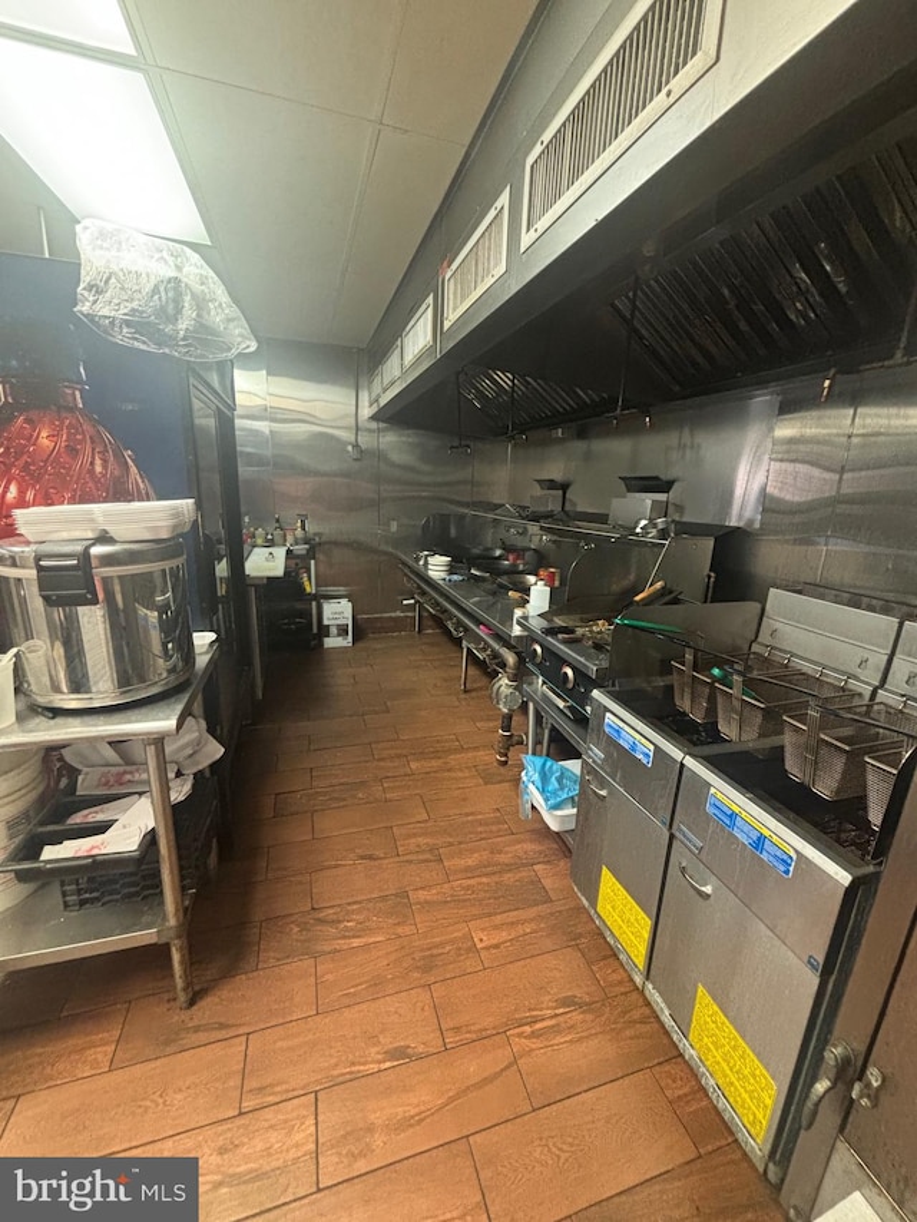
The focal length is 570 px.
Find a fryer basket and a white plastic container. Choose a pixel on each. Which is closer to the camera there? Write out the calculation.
Fryer basket: pixel (773, 702), depth ~ 120.5 cm
White plastic container: pixel (562, 814), depth ~ 171.3 cm
Compare the depths: 120.5 < 171.3
Closer: fryer basket
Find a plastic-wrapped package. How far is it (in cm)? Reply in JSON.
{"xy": [155, 295], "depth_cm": 132.6}
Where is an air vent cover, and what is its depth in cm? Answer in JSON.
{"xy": [477, 262], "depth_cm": 156.4}
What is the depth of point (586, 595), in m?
1.866
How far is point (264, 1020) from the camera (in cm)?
126.6
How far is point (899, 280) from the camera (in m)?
1.288
